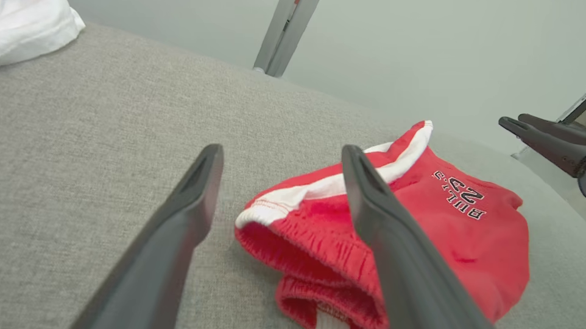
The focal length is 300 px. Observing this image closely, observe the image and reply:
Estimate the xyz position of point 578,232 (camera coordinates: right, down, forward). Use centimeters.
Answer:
(42.4, 10.1, 45.9)

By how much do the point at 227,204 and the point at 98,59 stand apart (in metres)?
0.182

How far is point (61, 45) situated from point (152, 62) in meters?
0.076

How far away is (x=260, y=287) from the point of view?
0.561 feet

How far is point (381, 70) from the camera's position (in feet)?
2.422

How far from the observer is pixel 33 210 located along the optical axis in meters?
0.142

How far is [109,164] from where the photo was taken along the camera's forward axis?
17.8 cm

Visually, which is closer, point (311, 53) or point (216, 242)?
point (216, 242)

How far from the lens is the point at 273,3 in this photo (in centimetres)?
57.2

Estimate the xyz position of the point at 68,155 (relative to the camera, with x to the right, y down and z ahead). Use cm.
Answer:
(-13.5, -0.5, 16.9)

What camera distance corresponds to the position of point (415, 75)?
0.769m

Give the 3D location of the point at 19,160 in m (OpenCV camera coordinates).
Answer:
(-0.154, -0.002, 0.154)

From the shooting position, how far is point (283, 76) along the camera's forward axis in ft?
2.293

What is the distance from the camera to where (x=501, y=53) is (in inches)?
30.28

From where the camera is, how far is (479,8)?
669 mm

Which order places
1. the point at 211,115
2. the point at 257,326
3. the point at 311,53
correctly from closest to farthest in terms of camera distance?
1. the point at 257,326
2. the point at 211,115
3. the point at 311,53

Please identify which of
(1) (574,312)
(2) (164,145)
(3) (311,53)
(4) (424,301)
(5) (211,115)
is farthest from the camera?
(3) (311,53)

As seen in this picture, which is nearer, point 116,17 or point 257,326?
point 257,326

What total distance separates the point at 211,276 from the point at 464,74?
0.862m

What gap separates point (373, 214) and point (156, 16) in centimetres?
62.5

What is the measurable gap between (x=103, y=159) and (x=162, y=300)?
0.152 meters

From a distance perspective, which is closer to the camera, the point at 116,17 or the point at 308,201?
the point at 308,201

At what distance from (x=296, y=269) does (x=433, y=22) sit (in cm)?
72.0
